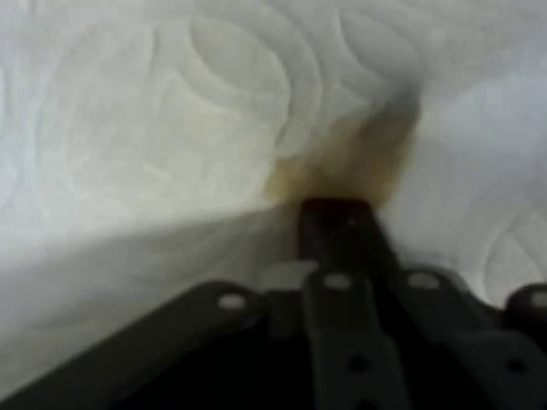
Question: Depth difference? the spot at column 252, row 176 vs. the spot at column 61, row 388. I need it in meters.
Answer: 0.052

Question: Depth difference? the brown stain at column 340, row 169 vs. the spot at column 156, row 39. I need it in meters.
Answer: 0.026

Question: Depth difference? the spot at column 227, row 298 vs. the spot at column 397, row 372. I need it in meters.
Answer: 0.021

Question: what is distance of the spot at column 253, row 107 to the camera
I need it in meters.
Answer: 0.139

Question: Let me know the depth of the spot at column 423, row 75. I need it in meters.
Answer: 0.141

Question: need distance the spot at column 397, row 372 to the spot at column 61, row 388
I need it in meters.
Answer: 0.044

